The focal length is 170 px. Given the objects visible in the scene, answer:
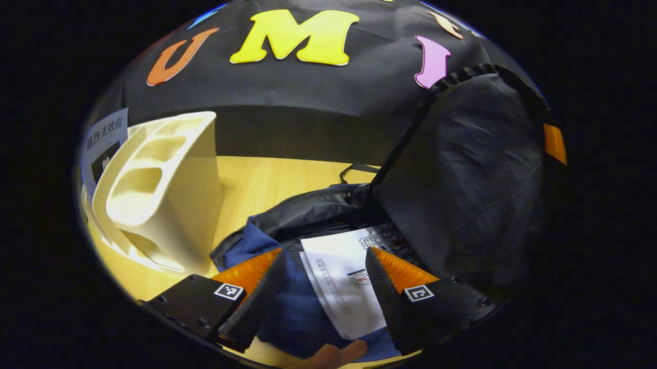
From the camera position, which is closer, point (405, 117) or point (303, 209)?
point (303, 209)

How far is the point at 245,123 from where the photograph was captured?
0.37m

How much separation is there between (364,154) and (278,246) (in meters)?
0.43

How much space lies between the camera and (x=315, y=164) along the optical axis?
487 mm

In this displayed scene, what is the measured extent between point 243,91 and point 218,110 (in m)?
0.09

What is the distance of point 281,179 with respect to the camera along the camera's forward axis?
395 millimetres

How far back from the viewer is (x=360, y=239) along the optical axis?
0.642 ft

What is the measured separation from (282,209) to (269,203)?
125 millimetres

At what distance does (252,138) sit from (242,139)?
31 mm

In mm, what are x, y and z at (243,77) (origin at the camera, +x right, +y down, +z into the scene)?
(-227, -334, 292)

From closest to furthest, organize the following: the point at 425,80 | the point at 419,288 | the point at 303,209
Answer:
1. the point at 419,288
2. the point at 303,209
3. the point at 425,80

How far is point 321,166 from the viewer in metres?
0.49

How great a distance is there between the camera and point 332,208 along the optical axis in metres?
0.22

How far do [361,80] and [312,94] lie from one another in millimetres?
144

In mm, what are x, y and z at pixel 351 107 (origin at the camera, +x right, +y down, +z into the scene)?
(65, -250, 400)

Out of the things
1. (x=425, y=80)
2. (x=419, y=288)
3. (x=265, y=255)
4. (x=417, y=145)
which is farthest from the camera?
(x=425, y=80)

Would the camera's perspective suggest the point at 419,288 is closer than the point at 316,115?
Yes

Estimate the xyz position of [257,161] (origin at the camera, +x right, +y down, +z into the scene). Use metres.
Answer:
(-0.205, -0.083, 0.436)

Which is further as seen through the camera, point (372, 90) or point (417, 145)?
point (372, 90)

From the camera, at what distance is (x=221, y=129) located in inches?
14.42

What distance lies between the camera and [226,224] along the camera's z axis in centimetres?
24.7

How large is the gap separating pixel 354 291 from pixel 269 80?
50.9cm

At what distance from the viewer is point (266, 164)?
0.44 meters
